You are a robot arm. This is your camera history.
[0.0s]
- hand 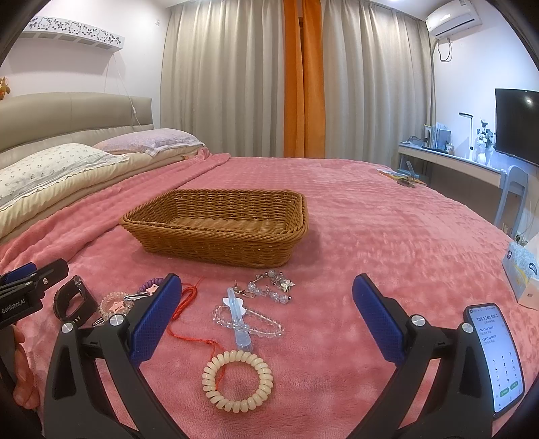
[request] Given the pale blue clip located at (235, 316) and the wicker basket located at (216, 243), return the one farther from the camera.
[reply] wicker basket
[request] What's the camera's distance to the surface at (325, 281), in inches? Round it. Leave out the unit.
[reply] 9
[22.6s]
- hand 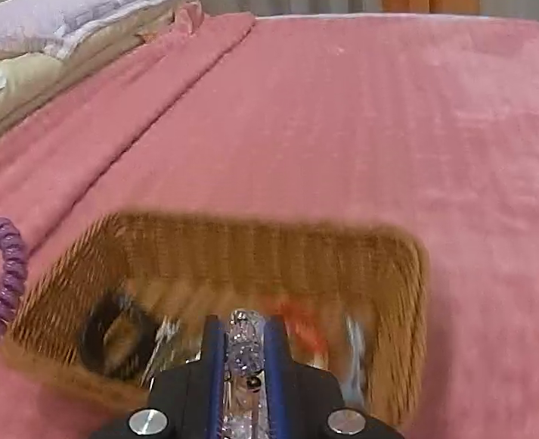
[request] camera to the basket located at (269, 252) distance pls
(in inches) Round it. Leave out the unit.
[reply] 15
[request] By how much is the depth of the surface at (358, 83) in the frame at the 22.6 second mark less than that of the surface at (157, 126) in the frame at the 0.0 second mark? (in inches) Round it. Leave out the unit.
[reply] 44
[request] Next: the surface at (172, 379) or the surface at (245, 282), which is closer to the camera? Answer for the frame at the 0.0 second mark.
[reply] surface at (172, 379)
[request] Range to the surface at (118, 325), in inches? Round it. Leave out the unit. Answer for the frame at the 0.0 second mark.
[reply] 2
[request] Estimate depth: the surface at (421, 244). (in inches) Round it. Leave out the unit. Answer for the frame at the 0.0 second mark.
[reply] 12
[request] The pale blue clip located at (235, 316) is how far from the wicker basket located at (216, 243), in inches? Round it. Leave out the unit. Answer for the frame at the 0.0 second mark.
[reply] 4
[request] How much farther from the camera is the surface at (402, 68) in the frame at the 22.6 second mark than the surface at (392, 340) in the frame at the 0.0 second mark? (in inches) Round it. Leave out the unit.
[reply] 30
